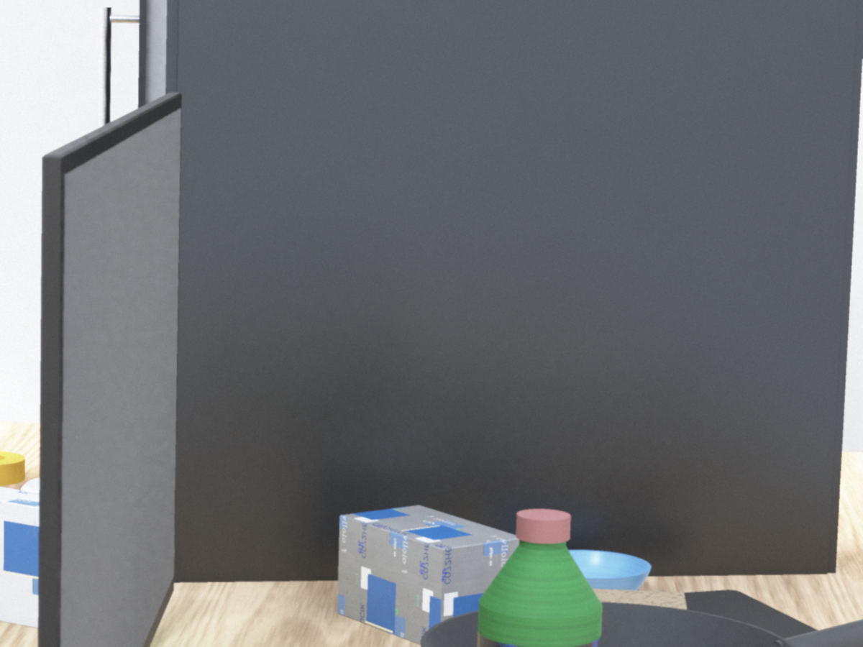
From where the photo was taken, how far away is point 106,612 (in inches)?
50.43

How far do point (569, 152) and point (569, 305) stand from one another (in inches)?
4.60

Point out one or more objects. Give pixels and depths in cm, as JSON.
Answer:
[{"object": "box", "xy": [415, 567], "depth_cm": 179.7}]

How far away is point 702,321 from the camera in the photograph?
6.554 ft

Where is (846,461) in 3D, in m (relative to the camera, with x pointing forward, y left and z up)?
(2.512, -0.400, -0.133)

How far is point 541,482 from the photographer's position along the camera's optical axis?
6.542 feet

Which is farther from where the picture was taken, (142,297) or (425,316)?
(425,316)

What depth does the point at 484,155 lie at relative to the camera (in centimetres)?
195.0

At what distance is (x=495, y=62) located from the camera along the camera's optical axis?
6.368 ft

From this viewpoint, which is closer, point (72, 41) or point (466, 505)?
point (466, 505)

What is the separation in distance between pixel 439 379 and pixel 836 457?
12.75 inches

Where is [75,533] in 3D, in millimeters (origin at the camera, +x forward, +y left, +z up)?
(1163, 159, -94)

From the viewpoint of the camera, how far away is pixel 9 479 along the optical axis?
2.290m

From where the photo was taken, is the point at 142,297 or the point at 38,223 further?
the point at 38,223

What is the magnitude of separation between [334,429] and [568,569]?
1.782ft

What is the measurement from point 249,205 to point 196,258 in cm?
5.5

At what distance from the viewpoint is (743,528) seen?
202.8 cm

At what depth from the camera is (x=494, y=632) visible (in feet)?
4.711
